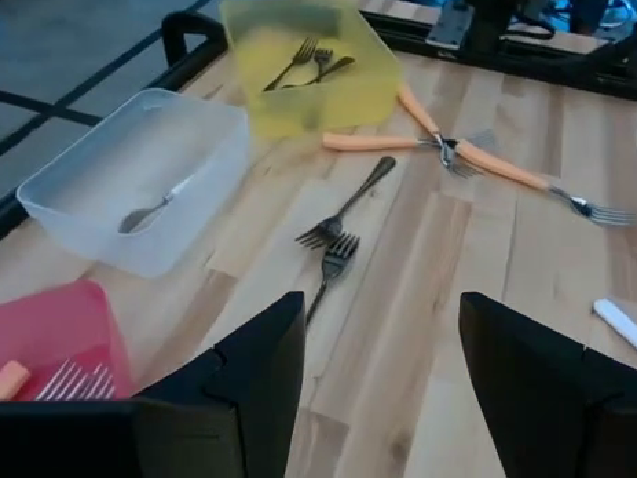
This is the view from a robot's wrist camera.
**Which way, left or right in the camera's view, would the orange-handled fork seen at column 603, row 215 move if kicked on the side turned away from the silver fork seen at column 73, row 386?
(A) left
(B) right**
A

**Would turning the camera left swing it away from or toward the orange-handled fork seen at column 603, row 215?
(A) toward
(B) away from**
B

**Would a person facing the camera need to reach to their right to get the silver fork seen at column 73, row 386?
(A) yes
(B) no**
A

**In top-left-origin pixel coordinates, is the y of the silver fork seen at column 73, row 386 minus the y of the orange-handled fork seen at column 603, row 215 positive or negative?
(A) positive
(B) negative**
A

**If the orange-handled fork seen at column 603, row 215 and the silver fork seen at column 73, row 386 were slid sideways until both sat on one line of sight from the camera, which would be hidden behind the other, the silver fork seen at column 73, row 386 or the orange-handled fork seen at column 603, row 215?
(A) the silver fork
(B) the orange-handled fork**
B

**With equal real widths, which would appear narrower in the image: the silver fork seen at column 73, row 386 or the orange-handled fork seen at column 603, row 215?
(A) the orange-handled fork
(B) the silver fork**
A

